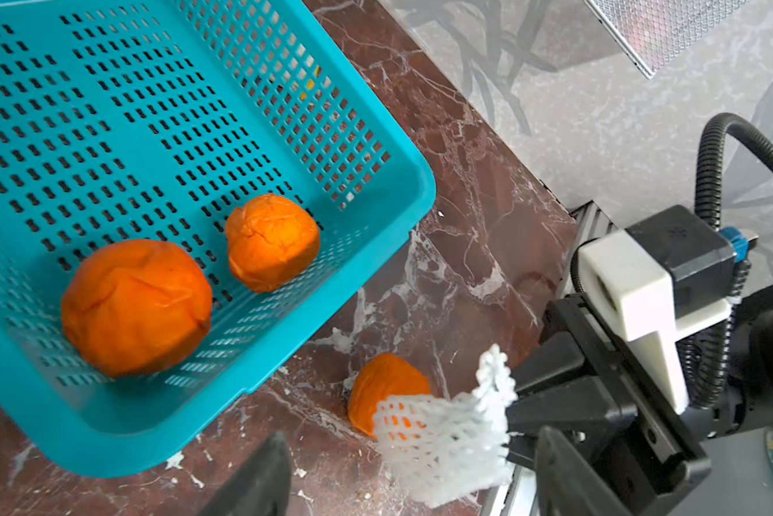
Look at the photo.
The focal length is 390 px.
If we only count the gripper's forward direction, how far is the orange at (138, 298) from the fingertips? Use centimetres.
10.5 cm in the pointing direction.

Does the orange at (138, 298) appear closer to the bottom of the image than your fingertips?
No.

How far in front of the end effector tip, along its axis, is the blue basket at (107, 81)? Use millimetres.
262 mm or so.

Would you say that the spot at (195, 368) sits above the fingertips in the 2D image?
Yes.

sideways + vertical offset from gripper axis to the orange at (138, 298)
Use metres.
The alignment correction needed for the orange at (138, 298) in the gripper's frame is 0.143 m to the left and 0.034 m down.

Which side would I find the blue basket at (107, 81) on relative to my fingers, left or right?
Left, as far as I can tell.

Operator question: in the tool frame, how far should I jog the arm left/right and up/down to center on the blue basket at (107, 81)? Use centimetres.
The alignment correction needed for the blue basket at (107, 81) in the end effector's frame is 24.0 cm to the left and 4.8 cm up.

